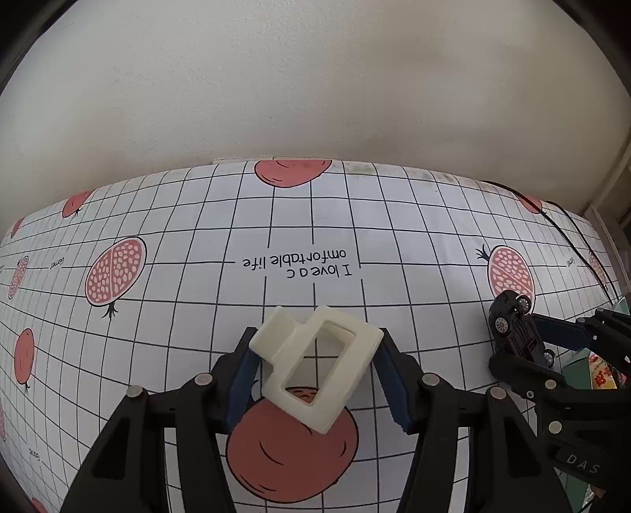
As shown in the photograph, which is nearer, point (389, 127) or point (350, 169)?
point (350, 169)

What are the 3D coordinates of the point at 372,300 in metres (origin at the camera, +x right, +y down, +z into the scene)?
(0.034, 0.017, 0.141)

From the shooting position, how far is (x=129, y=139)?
0.217 m

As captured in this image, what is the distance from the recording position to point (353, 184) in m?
0.191

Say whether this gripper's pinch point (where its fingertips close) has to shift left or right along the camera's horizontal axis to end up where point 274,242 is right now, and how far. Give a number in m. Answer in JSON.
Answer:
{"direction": "left", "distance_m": 0.027}

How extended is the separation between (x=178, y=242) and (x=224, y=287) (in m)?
0.058

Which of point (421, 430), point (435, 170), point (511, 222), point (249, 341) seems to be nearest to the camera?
point (421, 430)

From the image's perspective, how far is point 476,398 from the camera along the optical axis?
0.065m

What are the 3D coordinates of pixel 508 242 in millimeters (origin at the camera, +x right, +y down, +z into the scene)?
(181, -27, 171)

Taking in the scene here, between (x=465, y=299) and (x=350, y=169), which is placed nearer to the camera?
(x=465, y=299)

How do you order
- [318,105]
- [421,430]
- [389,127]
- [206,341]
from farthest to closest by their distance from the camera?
[389,127], [318,105], [206,341], [421,430]

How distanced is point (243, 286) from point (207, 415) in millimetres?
91

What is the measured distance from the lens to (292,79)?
19.3 cm

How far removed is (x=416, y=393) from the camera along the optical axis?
0.071 meters

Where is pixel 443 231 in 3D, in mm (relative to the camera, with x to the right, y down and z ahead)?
(103, -32, 172)

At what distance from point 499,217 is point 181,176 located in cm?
31.5

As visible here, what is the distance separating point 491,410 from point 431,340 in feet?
0.250

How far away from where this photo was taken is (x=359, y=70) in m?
0.183

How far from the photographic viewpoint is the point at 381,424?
10.5 cm

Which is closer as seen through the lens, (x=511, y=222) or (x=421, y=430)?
(x=421, y=430)

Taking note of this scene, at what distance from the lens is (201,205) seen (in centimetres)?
17.8

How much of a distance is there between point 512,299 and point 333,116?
0.817ft

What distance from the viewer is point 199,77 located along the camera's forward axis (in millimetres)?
175

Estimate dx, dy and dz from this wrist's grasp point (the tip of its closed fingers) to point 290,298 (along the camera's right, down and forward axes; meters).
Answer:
(-0.014, -0.019, 0.010)

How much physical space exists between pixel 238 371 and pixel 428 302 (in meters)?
0.118

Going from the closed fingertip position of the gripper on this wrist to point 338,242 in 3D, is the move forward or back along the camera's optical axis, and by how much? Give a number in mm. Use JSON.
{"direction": "forward", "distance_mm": 31}

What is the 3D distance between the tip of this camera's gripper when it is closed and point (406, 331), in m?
0.054
